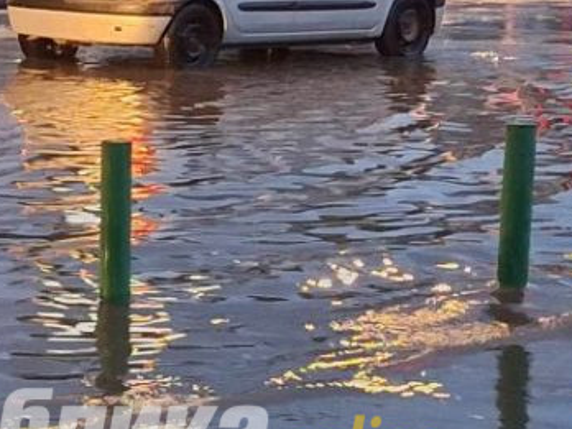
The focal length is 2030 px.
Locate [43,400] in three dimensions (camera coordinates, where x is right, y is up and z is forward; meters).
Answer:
(-0.80, -0.62, 6.70)

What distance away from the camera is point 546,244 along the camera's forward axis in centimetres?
973

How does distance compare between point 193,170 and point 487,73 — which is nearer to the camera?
point 193,170

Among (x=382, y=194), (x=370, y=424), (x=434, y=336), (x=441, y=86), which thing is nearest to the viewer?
(x=370, y=424)

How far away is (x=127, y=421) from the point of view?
256 inches

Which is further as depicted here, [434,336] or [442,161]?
[442,161]

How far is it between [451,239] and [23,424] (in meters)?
3.77

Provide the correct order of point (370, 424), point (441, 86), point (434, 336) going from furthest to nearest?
point (441, 86) > point (434, 336) > point (370, 424)

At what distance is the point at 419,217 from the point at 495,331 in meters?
2.44

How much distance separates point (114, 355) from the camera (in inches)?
287

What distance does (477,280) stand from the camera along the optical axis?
29.0 ft

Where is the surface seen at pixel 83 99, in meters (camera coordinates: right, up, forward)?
(-1.48, 0.84, 14.81)

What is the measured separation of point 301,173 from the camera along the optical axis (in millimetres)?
11580

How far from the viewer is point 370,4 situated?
17.8m

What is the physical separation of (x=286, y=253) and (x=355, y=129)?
14.3 feet

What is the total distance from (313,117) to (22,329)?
658 cm

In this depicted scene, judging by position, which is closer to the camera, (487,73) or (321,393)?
(321,393)

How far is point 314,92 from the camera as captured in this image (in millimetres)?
15556

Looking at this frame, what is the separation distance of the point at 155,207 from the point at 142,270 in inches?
59.8

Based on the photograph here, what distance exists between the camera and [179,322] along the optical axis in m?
7.85

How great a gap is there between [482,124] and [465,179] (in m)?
2.46

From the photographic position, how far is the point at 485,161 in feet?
40.1

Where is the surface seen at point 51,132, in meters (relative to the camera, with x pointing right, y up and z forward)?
(-1.50, 0.53, 13.01)
